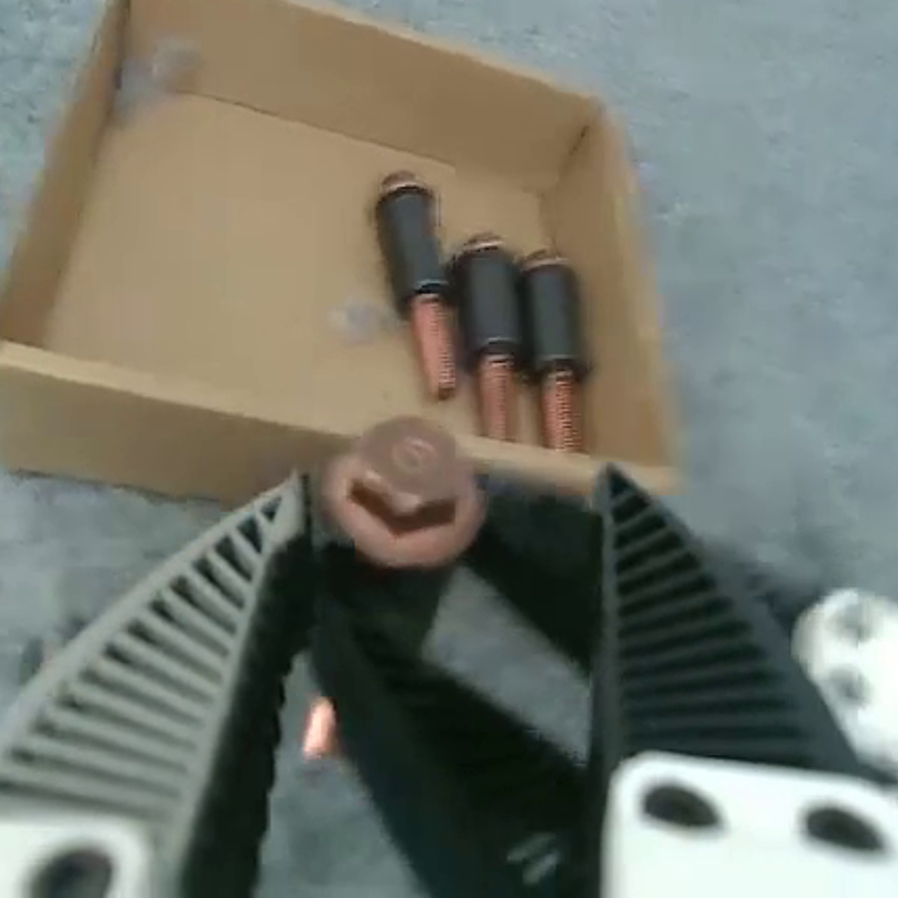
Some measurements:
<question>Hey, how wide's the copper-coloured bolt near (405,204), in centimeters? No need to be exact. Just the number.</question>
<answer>2</answer>
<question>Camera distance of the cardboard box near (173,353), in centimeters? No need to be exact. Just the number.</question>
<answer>27</answer>
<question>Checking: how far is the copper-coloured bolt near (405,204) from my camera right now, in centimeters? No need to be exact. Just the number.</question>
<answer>32</answer>
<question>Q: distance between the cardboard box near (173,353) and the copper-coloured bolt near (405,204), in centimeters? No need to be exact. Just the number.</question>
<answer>10</answer>
